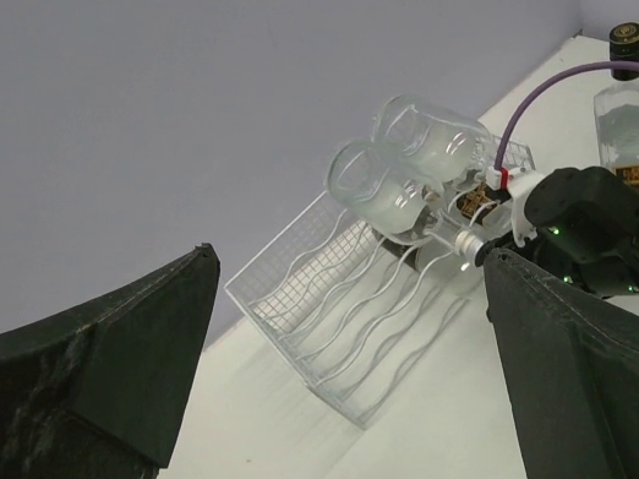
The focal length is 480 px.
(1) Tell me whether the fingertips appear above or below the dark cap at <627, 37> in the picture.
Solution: below
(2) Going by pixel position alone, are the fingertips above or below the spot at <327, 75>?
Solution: below
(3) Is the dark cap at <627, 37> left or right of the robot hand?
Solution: right
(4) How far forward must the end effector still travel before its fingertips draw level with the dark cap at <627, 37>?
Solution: ~30.6 cm
